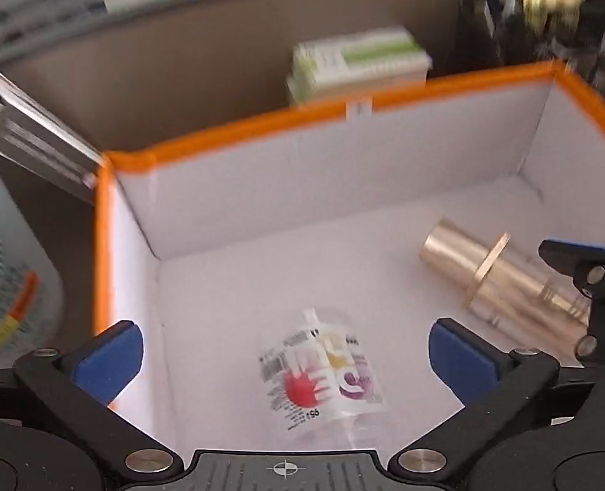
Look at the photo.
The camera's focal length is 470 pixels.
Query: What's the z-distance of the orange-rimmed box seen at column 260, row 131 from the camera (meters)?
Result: 0.241 meters
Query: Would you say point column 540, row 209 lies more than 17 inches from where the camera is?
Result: nope
